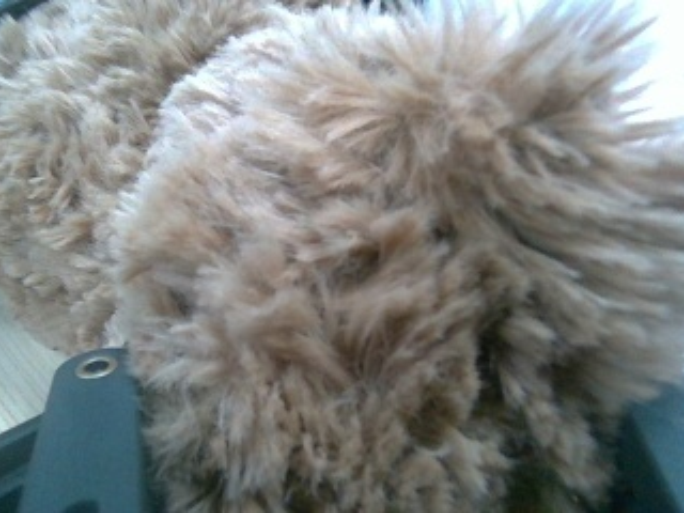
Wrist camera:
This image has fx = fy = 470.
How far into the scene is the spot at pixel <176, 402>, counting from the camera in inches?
2.6 inches
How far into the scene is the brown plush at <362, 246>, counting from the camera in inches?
2.6 inches
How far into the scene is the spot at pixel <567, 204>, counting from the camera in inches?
2.5 inches
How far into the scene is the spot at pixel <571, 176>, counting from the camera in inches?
2.6 inches
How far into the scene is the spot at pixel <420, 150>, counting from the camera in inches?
2.6 inches
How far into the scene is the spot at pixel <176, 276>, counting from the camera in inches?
2.7 inches
